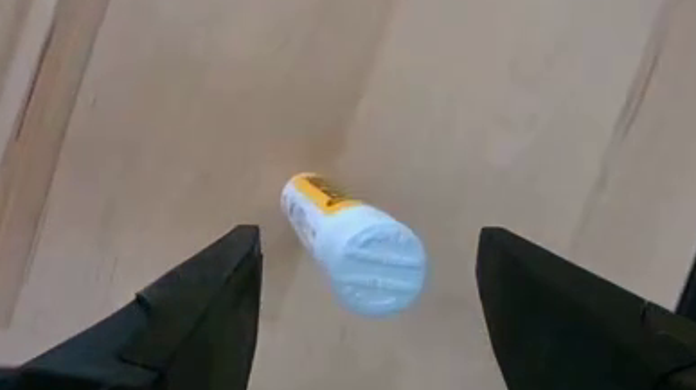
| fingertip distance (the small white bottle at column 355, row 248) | 0.005 meters. |
